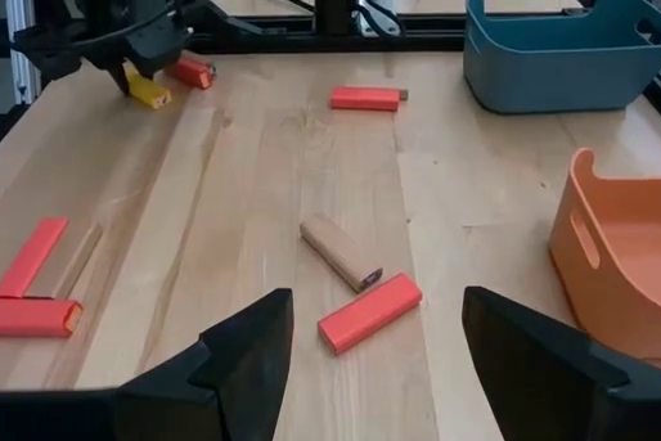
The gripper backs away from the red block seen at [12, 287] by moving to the right.
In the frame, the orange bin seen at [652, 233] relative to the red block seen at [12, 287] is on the right.
